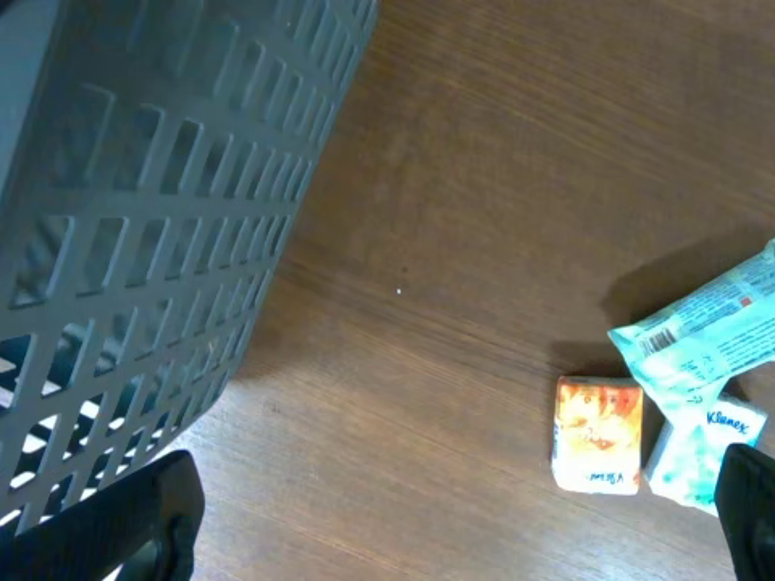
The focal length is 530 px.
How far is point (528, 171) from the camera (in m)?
0.359
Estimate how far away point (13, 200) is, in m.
0.124
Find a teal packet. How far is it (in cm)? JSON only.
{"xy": [749, 321], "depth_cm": 32.0}
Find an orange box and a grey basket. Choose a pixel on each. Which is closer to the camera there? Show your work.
Orange box: at (596, 452), depth: about 34.7 cm
Grey basket: at (141, 112), depth: about 16.1 cm
Depths: 16.1 < 34.7
Closer: grey basket
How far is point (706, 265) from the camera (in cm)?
35.3
